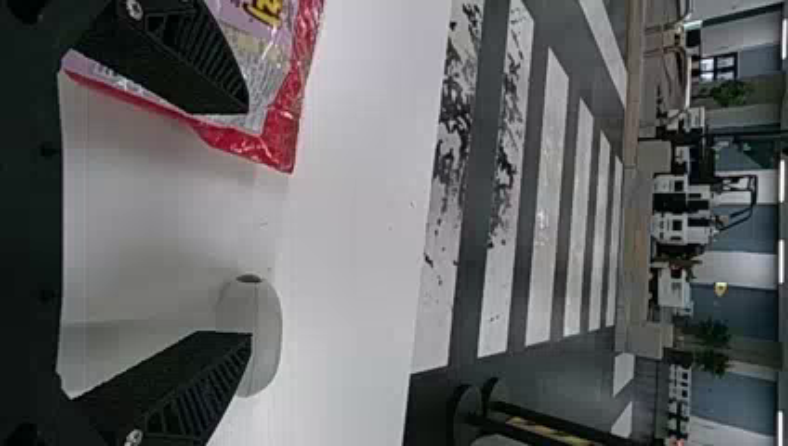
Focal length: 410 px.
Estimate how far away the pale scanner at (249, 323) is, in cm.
25.2
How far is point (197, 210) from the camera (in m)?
0.265
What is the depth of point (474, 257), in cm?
218.1
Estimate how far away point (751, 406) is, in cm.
1023.4
